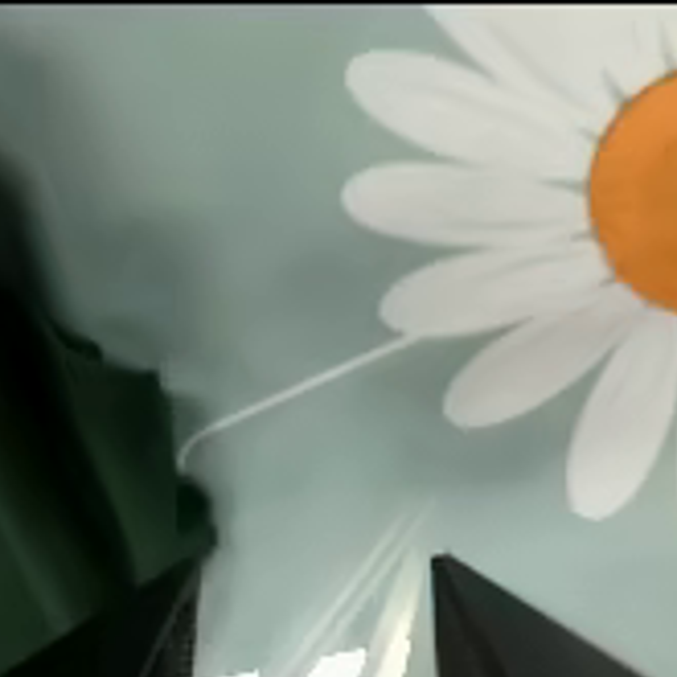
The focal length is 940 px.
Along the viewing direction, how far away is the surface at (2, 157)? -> 7.8 in
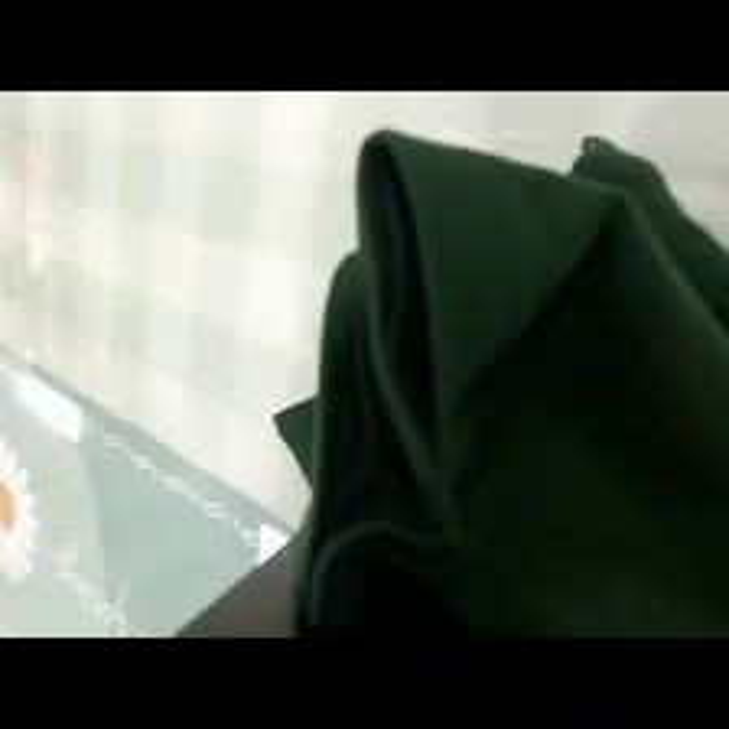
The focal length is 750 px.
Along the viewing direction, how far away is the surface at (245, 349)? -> 14.6 in
